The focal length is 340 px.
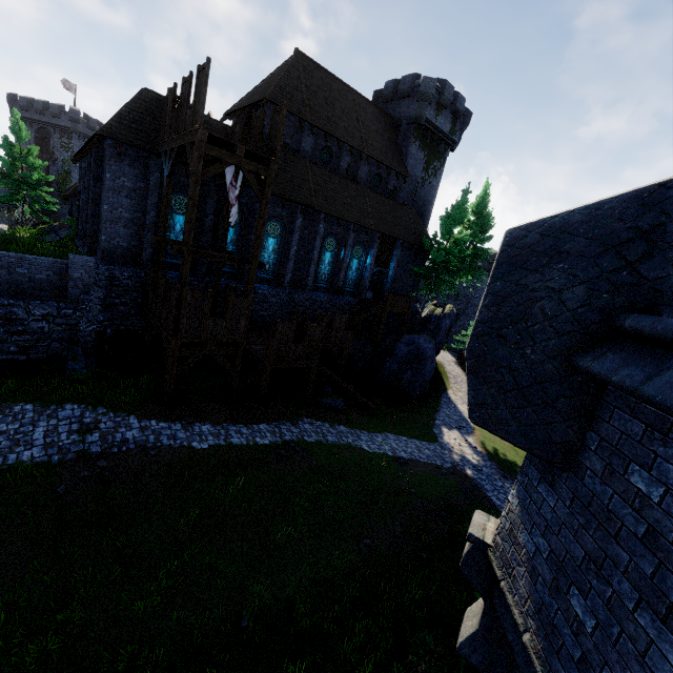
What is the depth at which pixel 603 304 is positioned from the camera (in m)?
2.46

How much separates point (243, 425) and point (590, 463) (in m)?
15.0

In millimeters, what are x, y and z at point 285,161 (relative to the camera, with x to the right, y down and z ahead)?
(-3467, -11902, 22875)

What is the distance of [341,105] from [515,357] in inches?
1240

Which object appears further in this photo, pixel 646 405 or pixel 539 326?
pixel 539 326

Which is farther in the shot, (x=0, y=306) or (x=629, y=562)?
(x=0, y=306)

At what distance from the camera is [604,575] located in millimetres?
2094

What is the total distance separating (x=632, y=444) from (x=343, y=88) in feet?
113

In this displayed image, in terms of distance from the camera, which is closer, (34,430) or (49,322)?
(34,430)

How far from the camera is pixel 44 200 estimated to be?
52719 millimetres

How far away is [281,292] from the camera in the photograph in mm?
24125

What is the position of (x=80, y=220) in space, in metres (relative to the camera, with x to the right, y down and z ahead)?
(-16.99, -7.71, 22.33)

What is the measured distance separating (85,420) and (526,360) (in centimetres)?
1476

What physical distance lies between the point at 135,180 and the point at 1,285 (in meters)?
7.62

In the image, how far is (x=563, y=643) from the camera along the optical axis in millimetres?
2270

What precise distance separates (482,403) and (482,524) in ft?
5.06

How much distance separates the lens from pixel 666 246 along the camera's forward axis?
2.22 metres

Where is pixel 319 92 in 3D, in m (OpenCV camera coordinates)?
(-1.35, -19.06, 26.23)

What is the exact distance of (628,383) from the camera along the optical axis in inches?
79.2

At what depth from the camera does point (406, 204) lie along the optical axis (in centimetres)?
3409

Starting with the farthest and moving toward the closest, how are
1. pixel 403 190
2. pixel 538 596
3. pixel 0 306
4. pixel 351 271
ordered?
pixel 403 190
pixel 351 271
pixel 0 306
pixel 538 596

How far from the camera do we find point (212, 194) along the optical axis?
19266 millimetres

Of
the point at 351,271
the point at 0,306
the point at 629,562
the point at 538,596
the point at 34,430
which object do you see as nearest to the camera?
the point at 629,562
